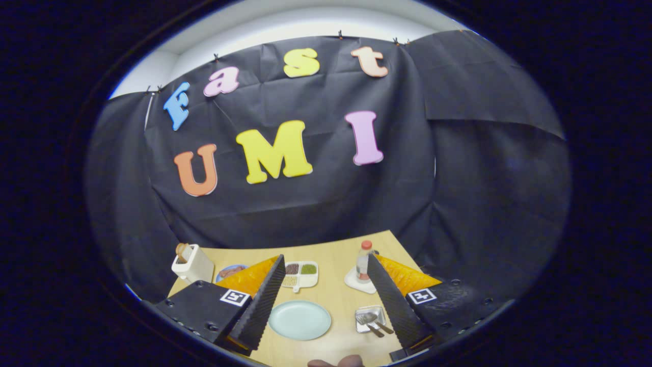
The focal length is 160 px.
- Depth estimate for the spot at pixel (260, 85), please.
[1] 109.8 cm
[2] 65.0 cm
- [2] 65.0 cm
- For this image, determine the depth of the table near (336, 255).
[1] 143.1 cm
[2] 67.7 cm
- [2] 67.7 cm
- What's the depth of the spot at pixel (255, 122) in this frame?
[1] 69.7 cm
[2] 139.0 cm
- [1] 69.7 cm
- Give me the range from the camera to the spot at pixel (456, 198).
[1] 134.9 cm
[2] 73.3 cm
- [2] 73.3 cm
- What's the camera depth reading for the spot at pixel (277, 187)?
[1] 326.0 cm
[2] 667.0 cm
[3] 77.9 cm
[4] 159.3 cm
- [3] 77.9 cm
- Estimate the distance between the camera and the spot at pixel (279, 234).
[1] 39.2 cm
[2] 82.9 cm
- [2] 82.9 cm
